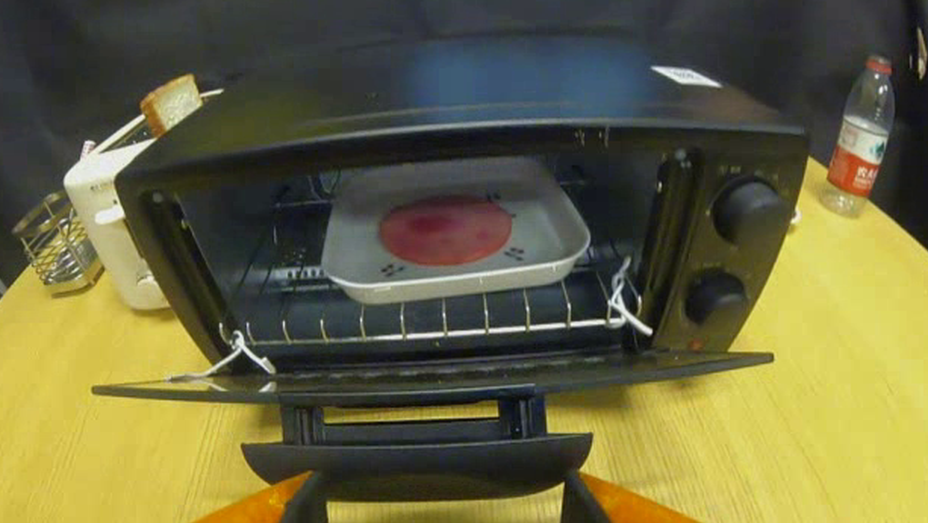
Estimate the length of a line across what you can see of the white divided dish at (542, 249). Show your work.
True size ~ 16.4 cm
Edges: (324, 243), (577, 213)
Size in the image = sqrt((577 - 324)**2 + (243 - 213)**2) = 255 px
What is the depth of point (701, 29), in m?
0.582
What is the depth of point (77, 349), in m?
0.343
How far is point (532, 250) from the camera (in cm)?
28.4
